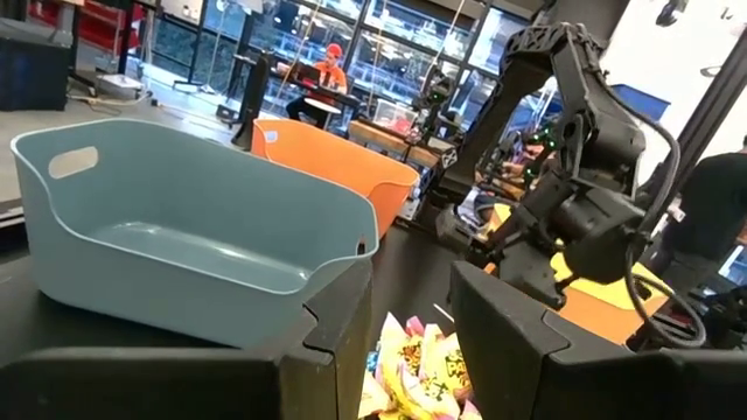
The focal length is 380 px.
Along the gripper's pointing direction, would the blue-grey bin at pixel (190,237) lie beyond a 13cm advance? Yep.
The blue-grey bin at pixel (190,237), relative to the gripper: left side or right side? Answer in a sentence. To center on the blue-grey bin at pixel (190,237), the arm must translate left.
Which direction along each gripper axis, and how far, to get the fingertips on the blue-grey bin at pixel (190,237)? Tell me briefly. It's 22.2cm left, 11.5cm down and 29.4cm forward in the gripper's frame.
